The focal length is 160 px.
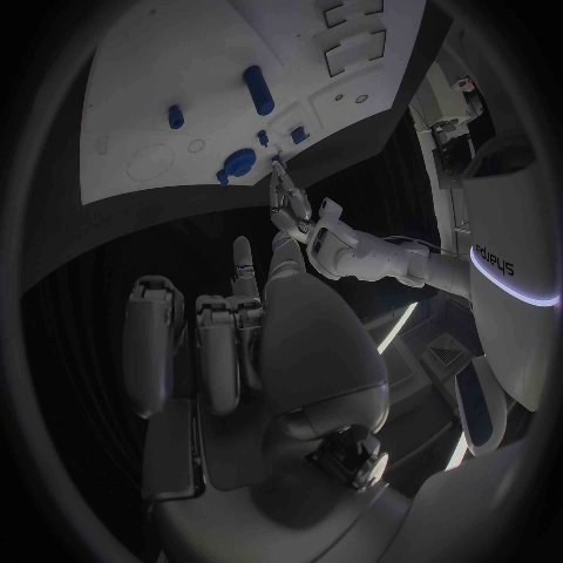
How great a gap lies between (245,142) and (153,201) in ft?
0.646

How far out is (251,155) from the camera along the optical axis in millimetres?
260

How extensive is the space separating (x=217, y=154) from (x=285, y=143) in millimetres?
148

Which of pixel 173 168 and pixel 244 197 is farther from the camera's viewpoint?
pixel 244 197

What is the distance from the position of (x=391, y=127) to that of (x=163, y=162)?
60.5cm

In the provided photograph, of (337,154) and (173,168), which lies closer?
(173,168)

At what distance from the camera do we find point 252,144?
0.248 metres

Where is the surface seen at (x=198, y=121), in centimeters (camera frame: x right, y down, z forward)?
(-8.9, -14.5, 13.2)

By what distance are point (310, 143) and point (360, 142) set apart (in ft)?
0.827

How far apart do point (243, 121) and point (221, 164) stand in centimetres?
10.1

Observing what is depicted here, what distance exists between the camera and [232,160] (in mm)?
248

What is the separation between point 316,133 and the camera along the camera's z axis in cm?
28.6

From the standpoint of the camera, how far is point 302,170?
519mm

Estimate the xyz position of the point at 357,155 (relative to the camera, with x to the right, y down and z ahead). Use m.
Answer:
(0.342, -0.429, 0.547)

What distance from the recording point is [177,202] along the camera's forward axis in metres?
0.304

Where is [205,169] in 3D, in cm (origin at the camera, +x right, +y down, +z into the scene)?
(-13.2, -16.5, 24.9)

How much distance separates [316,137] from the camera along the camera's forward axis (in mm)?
307

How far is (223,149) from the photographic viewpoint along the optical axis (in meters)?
0.221

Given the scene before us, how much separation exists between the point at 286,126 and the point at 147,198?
0.271 metres

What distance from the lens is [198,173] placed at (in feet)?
0.814
